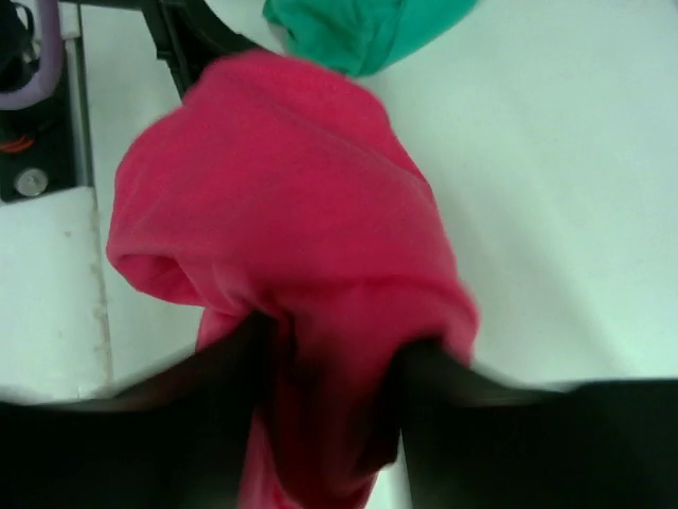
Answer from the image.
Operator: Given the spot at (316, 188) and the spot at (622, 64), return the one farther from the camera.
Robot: the spot at (622, 64)
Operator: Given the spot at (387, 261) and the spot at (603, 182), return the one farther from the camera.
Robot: the spot at (603, 182)
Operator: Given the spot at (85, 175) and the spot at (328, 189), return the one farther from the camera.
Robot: the spot at (85, 175)
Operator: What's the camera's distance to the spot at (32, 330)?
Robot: ~36.6 cm
